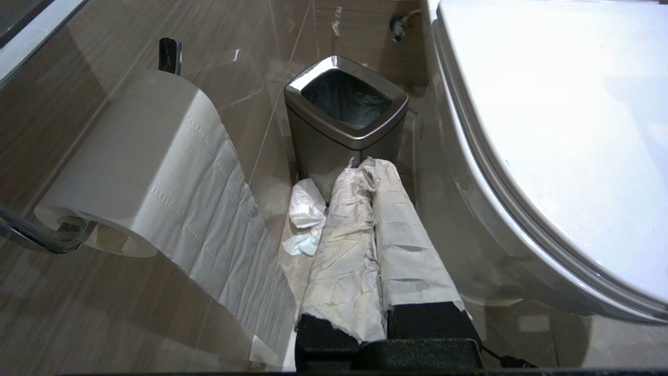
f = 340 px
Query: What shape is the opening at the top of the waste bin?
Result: It is roughly square with rounded corners.
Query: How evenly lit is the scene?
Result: It is unevenly lit, with the toilet lid very bright and other areas in shadow.
Query: depth from camera for the point at (660, 142)
Use inches. Tell me briefly.
Result: Roughly 15.0 inches from the viewpoint.
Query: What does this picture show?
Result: It shows a bathroom corner with a white toilet, a metallic waste bin, a hanging roll of toilet paper, crumpled paper on the floor, and a gripper with wrapped fingers reaching forward.
Query: Estimate the camera's range to the toilet bowl located at (469, 220). Use inches. Answer in a sentence.
Result: It's about 18.3 inches away.
